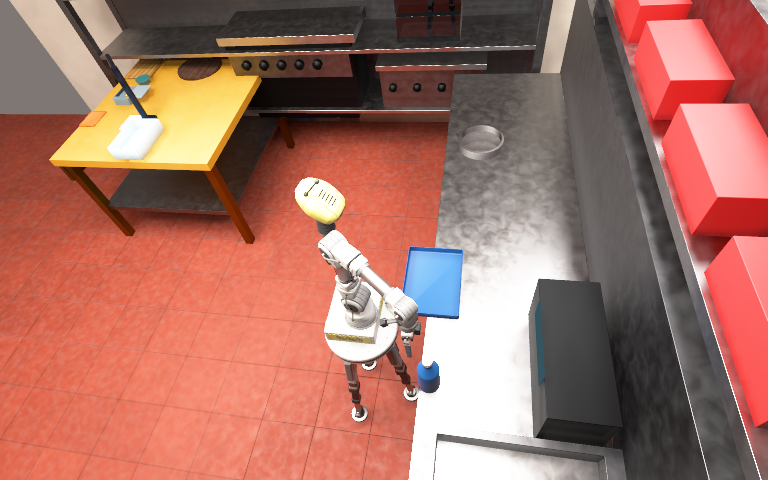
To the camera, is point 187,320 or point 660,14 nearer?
point 660,14

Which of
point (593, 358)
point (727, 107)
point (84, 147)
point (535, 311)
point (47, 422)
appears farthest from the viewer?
point (84, 147)

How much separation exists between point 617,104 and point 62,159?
337.5cm

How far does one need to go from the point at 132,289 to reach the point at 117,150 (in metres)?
1.098

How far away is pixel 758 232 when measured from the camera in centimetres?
114.6

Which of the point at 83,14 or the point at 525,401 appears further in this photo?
the point at 83,14

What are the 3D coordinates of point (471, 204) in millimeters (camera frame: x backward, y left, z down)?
(-2322, -460, -187)

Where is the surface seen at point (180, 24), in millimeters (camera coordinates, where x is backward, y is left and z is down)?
(-3638, 1676, -1775)

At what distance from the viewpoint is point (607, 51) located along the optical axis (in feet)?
6.560

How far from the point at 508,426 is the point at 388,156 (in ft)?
9.169

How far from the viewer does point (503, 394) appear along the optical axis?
1.703 meters

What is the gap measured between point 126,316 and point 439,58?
294.1 centimetres

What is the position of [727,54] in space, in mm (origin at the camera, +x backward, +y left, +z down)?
(-1395, -1085, -586)

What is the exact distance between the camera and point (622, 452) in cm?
145.7

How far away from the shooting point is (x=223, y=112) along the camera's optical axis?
10.344 ft

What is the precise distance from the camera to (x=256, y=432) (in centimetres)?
260.6

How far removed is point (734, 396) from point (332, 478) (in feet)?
6.687

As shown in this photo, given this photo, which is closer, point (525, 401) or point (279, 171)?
point (525, 401)

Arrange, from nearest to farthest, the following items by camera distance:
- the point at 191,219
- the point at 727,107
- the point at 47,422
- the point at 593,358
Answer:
1. the point at 727,107
2. the point at 593,358
3. the point at 47,422
4. the point at 191,219

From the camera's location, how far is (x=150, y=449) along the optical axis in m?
2.614

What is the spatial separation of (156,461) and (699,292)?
281.9 cm

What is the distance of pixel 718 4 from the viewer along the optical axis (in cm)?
146.4

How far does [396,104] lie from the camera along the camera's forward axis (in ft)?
11.295
